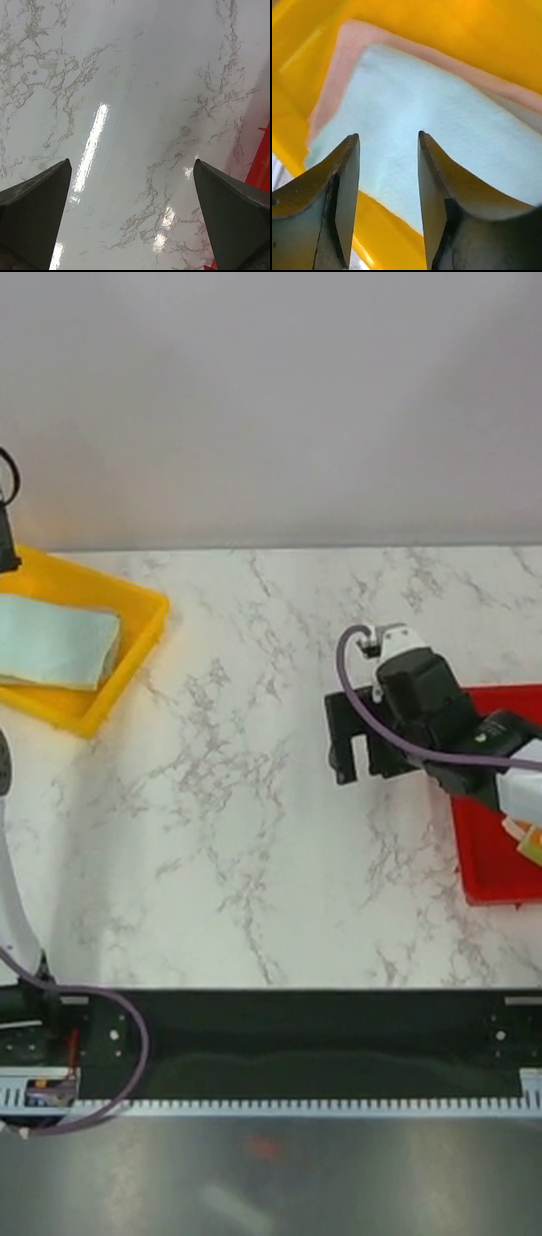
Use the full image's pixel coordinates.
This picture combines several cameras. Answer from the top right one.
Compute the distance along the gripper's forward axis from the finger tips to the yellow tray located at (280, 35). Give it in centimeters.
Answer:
15.8
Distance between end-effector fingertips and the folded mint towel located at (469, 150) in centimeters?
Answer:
13.0
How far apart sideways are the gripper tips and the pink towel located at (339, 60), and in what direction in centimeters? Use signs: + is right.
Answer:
-4.8
